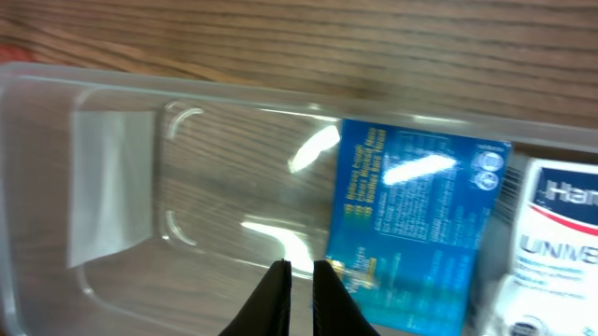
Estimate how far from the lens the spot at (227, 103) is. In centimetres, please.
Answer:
20.1 centimetres
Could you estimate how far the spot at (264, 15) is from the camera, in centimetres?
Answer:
18.6 centimetres
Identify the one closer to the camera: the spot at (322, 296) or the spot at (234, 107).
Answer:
The spot at (322, 296)
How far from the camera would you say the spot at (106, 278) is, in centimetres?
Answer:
25.3 centimetres
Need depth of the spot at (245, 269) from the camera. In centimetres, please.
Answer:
22.4 centimetres
